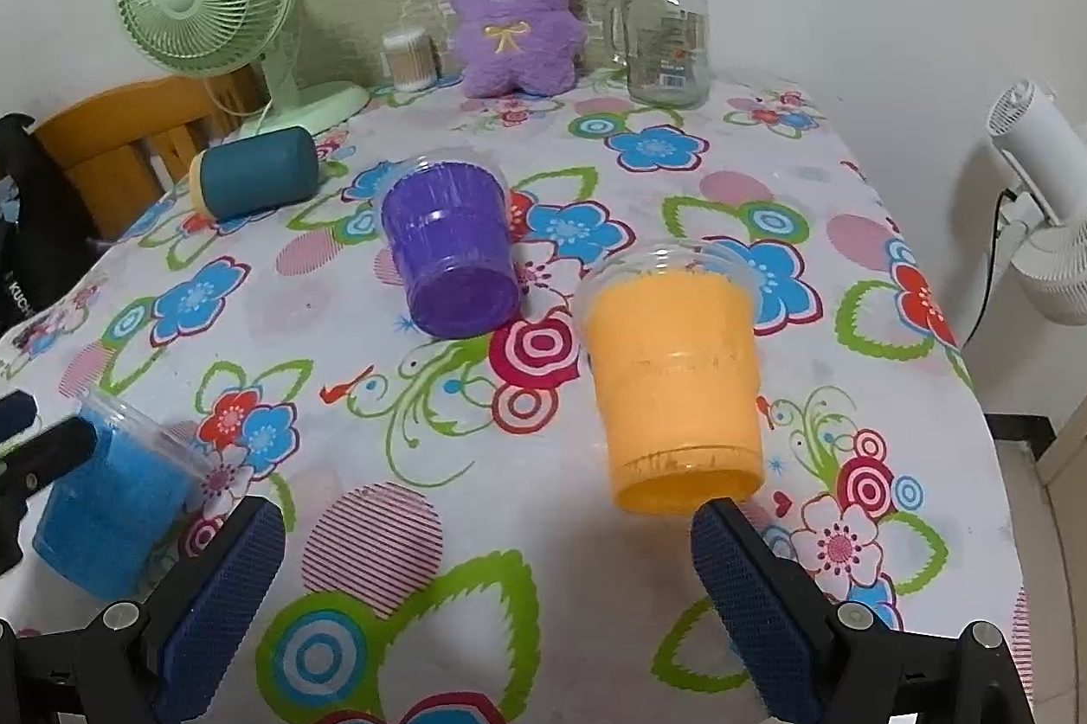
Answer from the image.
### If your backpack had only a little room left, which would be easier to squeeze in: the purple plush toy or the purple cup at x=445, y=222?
the purple cup

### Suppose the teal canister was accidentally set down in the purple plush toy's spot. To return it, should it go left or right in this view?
left

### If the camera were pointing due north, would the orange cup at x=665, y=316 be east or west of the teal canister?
east

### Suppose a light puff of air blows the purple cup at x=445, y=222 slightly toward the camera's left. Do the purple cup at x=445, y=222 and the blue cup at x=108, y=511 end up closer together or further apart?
closer together

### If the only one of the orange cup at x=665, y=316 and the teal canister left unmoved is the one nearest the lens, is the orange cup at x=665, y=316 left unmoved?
yes

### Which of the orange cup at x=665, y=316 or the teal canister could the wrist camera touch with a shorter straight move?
the orange cup

